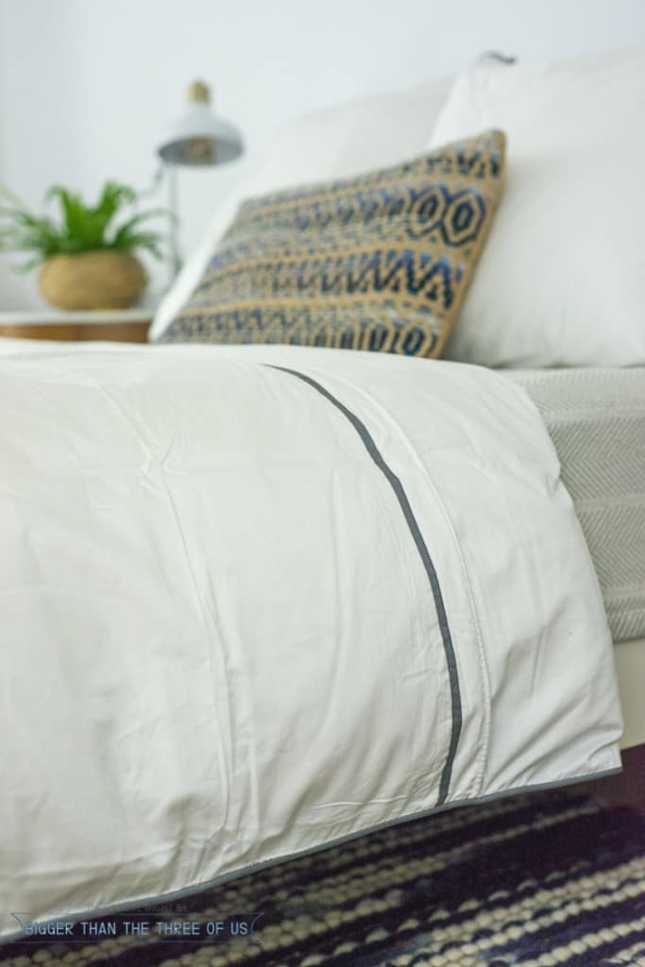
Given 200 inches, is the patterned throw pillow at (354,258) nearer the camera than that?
Yep.
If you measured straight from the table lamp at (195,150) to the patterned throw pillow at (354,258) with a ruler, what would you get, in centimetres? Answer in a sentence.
A straight line from the table lamp at (195,150) to the patterned throw pillow at (354,258) would be 96.1 centimetres long.
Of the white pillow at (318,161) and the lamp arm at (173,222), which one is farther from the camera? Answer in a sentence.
In terms of distance to the camera, between the lamp arm at (173,222) and the white pillow at (318,161) the larger belongs to the lamp arm.
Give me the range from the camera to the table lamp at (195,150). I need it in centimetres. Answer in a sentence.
The range from the camera to the table lamp at (195,150) is 257.8 centimetres.
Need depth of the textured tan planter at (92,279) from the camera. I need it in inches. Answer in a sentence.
The textured tan planter at (92,279) appears at a camera distance of 105.8 inches.
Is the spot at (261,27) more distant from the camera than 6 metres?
Nope.
